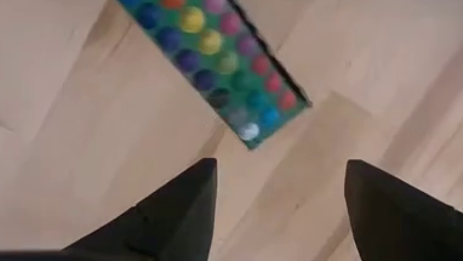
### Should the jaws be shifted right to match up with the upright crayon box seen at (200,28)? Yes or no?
No.

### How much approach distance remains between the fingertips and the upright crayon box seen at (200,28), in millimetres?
14 millimetres.

